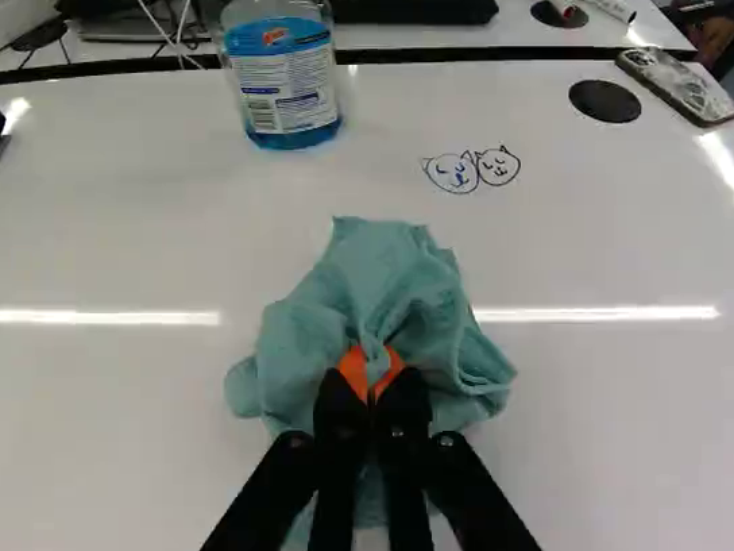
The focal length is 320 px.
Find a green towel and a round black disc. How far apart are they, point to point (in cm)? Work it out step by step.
Green towel: pixel (381, 285), depth: about 15.8 cm
Round black disc: pixel (606, 101), depth: about 40.5 cm
Difference across the image: about 38.8 cm
Depth difference = 40.5 - 15.8 = 24.7 cm
Distance = sqrt(difference across the image^2 + depth difference^2) = sqrt(38.8^2 + 24.7^2) = 46.0 cm
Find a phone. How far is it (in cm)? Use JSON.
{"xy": [702, 101], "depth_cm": 39.2}
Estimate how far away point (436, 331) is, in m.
0.157
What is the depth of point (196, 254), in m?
0.301
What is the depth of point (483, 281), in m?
0.289
